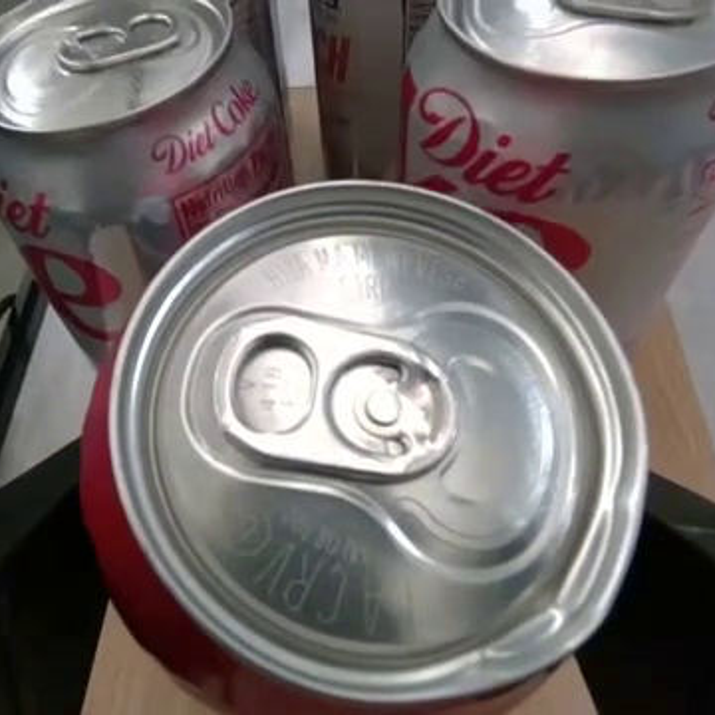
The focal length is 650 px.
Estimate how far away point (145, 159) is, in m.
0.113
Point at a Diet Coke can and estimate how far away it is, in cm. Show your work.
Position in the image: (364, 459)
Endpoints: (84, 447), (644, 447)
Size in pixels = 644 − 84 = 560 px
Actual size ≈ 6.2 cm
Distance from the camera = focal length × actual size / size in pixels = 650 × 6.2 / 560 = 7.2 cm
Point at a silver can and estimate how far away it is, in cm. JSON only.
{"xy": [132, 138], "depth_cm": 11.1}
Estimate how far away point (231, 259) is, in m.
0.079
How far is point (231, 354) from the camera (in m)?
0.073
